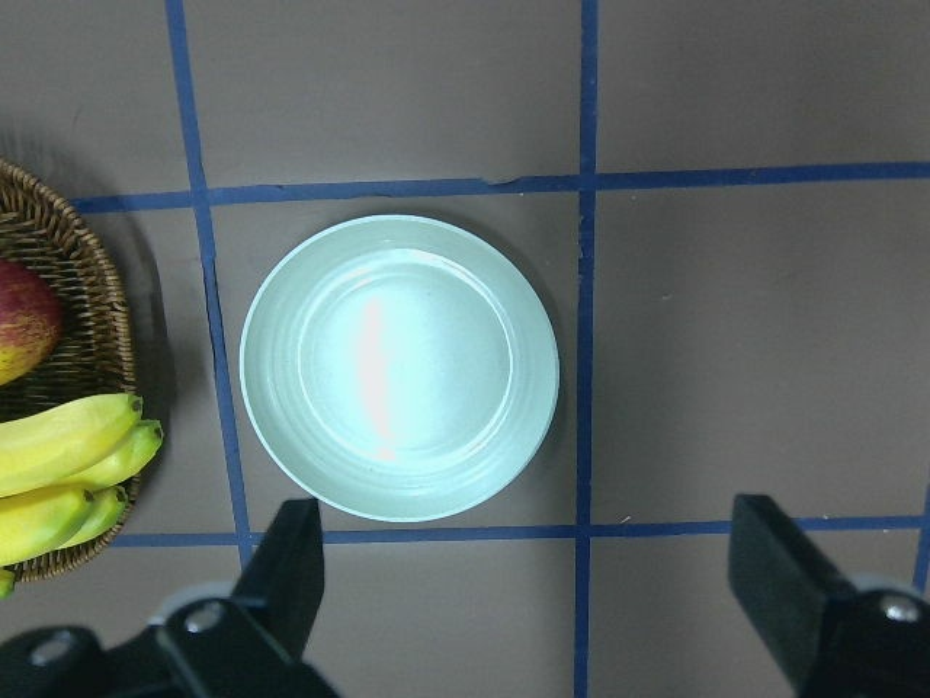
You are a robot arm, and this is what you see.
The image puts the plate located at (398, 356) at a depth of 437 millimeters.
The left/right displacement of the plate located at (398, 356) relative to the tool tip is 68 millimeters to the left.
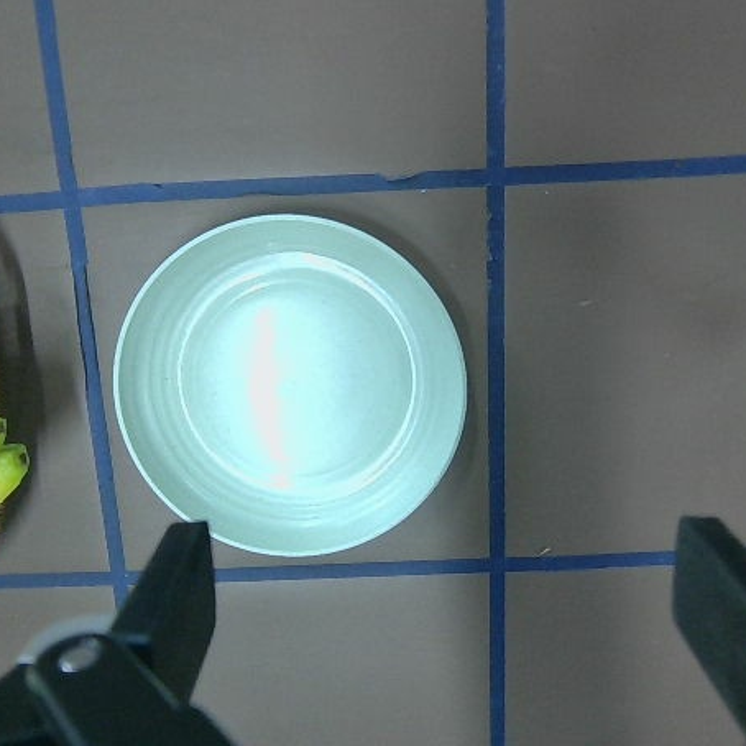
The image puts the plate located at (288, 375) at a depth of 446 millimeters.
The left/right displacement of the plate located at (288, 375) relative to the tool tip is 76 millimeters to the left.
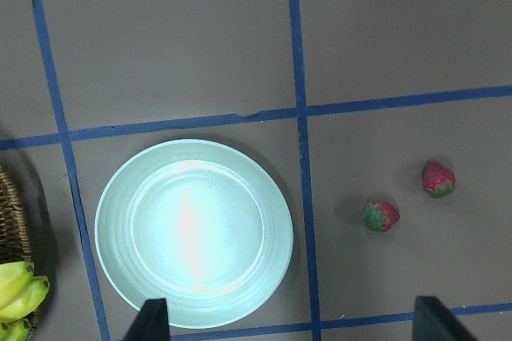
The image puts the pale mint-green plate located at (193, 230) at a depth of 425 millimeters.
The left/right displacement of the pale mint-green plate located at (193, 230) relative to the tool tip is 88 millimeters to the left.
